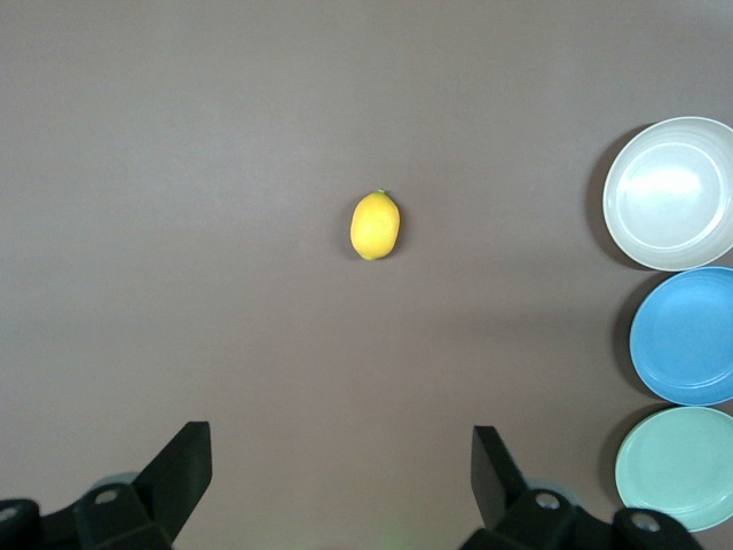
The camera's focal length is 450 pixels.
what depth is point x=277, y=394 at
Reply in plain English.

About 666 millimetres.

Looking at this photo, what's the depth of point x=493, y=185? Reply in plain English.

I'd estimate 605 millimetres.

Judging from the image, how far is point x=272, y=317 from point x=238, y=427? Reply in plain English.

Close to 184 millimetres.

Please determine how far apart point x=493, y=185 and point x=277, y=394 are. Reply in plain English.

Around 434 millimetres, point to point.

